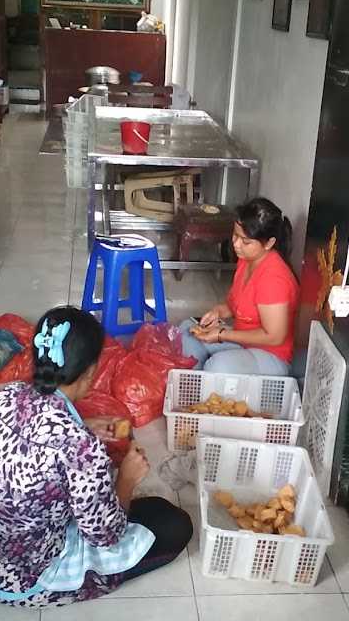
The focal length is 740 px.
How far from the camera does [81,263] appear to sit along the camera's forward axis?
429 centimetres

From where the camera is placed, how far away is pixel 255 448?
2.23m

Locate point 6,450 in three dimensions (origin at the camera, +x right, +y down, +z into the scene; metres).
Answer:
(-0.35, 0.29, 1.53)

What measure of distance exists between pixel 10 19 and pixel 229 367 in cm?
1002

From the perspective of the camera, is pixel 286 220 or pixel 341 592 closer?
pixel 341 592

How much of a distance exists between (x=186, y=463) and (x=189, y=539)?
456mm

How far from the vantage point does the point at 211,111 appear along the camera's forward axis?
18.3 feet

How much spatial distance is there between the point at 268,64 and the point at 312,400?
6.68ft

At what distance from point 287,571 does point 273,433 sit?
1.81ft

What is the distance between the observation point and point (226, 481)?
2270 millimetres

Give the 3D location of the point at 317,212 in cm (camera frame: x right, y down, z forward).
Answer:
(46, -32, 242)

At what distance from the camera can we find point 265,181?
3.81 m

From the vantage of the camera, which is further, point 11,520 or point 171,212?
point 171,212

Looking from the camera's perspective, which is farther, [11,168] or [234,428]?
[11,168]

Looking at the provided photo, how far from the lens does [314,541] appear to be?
184cm

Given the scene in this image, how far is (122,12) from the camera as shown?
10143 mm

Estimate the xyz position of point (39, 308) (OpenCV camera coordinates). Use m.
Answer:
(-0.65, -0.01, 3.59)

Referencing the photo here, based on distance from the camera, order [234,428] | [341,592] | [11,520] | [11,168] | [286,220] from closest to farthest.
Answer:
1. [11,520]
2. [341,592]
3. [234,428]
4. [286,220]
5. [11,168]

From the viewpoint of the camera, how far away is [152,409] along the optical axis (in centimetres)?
270

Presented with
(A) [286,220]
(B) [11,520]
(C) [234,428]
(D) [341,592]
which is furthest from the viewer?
(A) [286,220]

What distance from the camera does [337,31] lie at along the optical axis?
225cm

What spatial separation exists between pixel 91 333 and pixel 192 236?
7.83ft

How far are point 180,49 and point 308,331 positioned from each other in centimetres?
601
